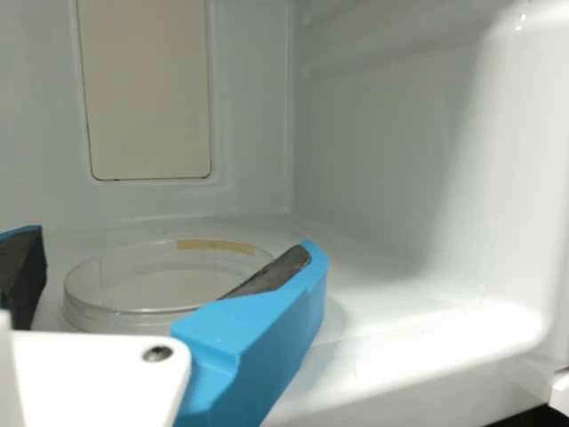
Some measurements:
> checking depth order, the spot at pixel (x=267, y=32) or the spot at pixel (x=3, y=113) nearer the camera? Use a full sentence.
In the depth comparison of the spot at pixel (x=267, y=32) and the spot at pixel (x=3, y=113), the closer one is the spot at pixel (x=3, y=113).
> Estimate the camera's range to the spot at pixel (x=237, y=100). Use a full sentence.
The spot at pixel (x=237, y=100) is at a depth of 0.342 metres.
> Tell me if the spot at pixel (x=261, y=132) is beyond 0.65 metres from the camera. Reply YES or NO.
NO
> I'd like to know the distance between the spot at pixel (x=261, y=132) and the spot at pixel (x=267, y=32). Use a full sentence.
Going straight from the spot at pixel (x=261, y=132) to the spot at pixel (x=267, y=32) covers 0.083 metres.
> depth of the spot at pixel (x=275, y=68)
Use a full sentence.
Judging by eye, the spot at pixel (x=275, y=68) is 0.349 metres from the camera.
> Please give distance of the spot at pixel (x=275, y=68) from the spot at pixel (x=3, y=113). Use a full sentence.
The distance of the spot at pixel (x=275, y=68) from the spot at pixel (x=3, y=113) is about 0.208 metres.
